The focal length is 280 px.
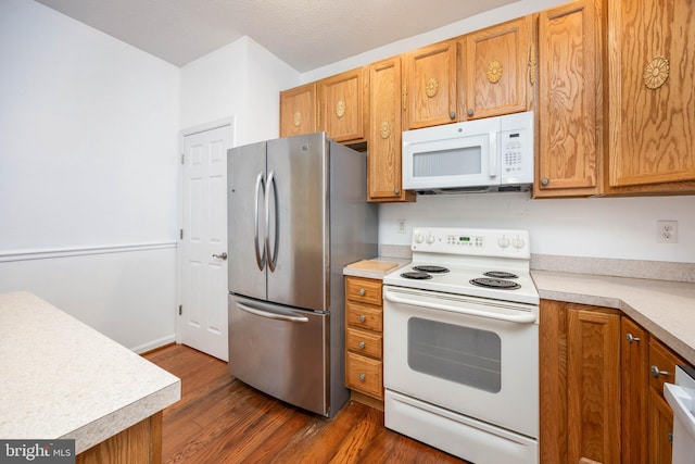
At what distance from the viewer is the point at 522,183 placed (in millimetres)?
1583

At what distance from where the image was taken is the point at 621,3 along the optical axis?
1325 millimetres

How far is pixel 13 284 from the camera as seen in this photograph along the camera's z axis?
1912mm

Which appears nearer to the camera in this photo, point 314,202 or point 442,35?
point 314,202

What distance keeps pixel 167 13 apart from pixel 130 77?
0.76 meters

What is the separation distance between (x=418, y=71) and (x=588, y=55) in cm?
91

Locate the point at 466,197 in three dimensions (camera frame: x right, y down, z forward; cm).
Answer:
(89, -26, 208)

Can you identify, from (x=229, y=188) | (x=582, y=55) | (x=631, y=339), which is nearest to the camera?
(x=631, y=339)

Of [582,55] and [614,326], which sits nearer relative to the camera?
[614,326]

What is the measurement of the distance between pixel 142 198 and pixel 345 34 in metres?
2.30

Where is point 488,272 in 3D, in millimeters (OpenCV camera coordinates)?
(900, 257, 1782)

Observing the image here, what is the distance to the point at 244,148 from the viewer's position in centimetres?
199

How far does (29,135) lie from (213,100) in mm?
1274

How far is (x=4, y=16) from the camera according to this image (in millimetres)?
1862

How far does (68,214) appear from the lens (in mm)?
2146

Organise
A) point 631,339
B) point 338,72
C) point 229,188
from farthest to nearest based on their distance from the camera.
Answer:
point 338,72
point 229,188
point 631,339

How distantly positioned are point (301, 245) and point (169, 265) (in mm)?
1799

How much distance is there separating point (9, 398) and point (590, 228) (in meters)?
2.50

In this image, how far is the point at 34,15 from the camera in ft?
6.44

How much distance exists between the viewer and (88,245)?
2.25 meters

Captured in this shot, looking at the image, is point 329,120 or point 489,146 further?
point 329,120

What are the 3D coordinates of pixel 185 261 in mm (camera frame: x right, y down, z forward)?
(-1602, 289, 2748)

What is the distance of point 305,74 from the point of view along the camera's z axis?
9.52 ft
